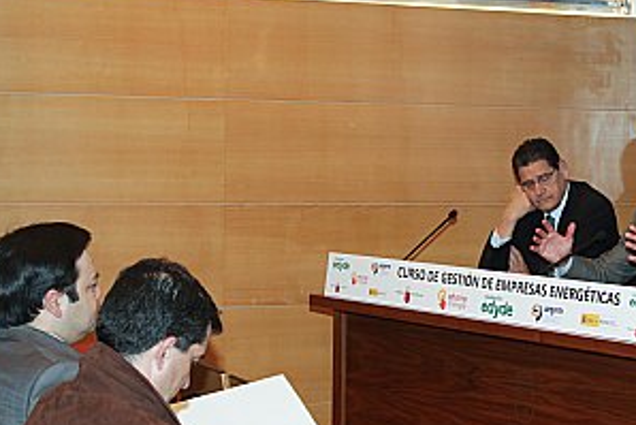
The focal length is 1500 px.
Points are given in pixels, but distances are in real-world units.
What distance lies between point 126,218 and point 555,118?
2.35 metres

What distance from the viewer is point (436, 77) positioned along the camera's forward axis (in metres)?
7.66

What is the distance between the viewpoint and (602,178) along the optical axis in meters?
7.96

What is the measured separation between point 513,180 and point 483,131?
0.30 meters

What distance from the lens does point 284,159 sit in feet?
24.2

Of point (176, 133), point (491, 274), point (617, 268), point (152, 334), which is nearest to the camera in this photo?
point (152, 334)

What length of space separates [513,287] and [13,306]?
1.65m

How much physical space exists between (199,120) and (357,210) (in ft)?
3.03

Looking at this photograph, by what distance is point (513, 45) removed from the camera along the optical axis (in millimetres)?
7809

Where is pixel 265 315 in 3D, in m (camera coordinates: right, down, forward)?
(-0.25, 0.50, 7.35)

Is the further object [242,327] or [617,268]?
[242,327]

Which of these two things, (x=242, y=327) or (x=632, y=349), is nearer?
(x=632, y=349)

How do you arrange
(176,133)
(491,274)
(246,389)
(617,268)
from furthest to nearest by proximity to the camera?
1. (176,133)
2. (617,268)
3. (491,274)
4. (246,389)

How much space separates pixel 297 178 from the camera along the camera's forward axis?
740 cm

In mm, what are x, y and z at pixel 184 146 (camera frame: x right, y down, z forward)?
(-631, -314, 7185)

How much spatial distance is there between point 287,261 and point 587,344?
303cm

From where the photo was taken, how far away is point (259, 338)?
7351 millimetres

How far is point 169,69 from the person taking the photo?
713cm

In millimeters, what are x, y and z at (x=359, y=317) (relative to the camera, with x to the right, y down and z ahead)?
(170, 425, 6092)

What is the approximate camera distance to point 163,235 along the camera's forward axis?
716 centimetres

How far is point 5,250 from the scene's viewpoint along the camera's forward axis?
13.9 ft

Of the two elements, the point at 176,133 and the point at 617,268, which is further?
the point at 176,133

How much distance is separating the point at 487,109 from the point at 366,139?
698 mm
